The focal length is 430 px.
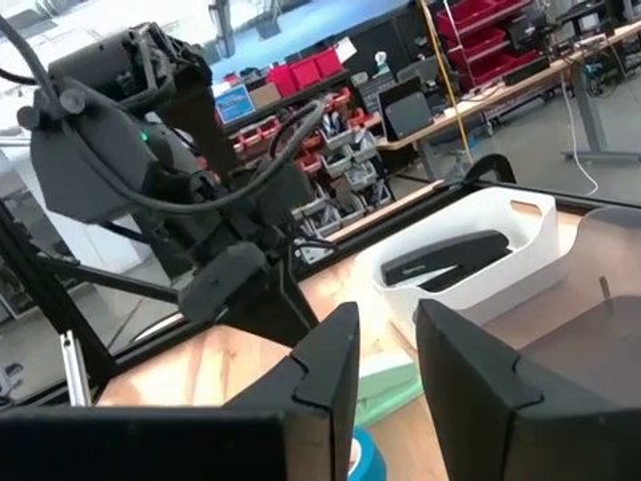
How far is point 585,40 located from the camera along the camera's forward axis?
8.885 ft

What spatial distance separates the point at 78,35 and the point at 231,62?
1432 millimetres

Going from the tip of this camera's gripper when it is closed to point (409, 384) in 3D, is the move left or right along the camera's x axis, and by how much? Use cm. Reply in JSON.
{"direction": "right", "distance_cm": 6.0}

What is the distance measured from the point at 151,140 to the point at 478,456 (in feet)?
0.804

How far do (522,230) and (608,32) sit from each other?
10.145 feet

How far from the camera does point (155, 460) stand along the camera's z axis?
3.7cm

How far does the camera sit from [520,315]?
399mm

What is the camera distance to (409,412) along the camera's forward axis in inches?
14.03

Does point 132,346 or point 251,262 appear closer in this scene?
point 251,262

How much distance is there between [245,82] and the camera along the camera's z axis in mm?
2538

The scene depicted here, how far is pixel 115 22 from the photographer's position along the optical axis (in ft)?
14.120

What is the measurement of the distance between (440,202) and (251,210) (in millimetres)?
548

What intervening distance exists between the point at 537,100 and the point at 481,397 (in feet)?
19.588

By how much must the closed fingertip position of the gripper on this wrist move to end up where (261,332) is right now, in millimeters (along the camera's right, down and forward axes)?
(-58, 46, 201)

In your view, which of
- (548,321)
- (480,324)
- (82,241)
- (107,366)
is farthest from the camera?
(82,241)

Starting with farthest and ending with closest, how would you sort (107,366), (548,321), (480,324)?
(107,366)
(480,324)
(548,321)

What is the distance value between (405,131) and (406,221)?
1.840m

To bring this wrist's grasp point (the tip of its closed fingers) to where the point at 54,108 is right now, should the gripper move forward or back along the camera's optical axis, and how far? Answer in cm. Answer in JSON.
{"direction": "forward", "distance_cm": 12.7}

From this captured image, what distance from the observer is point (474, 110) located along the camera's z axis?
247.0 centimetres

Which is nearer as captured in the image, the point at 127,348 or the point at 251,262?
the point at 251,262

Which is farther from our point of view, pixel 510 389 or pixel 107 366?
pixel 107 366

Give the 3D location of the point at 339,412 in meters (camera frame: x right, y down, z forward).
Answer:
(0.003, 0.026, 0.065)

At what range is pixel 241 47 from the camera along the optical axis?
14.721ft

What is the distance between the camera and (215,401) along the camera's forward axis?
0.520 meters

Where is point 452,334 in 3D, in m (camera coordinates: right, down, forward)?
(0.025, 0.018, 0.081)

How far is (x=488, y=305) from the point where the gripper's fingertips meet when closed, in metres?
0.336

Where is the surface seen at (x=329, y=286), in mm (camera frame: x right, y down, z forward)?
(15, 74, 695)
